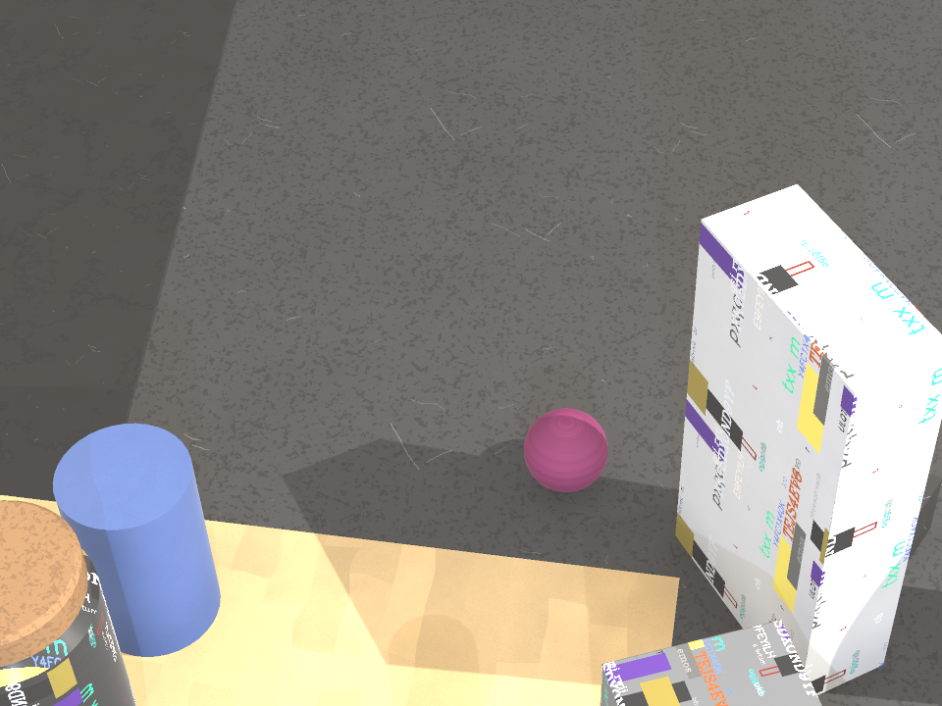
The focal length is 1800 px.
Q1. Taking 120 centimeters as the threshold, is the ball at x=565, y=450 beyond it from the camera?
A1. Nope.

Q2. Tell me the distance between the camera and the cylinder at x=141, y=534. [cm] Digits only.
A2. 68.0

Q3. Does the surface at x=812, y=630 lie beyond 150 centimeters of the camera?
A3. Nope.

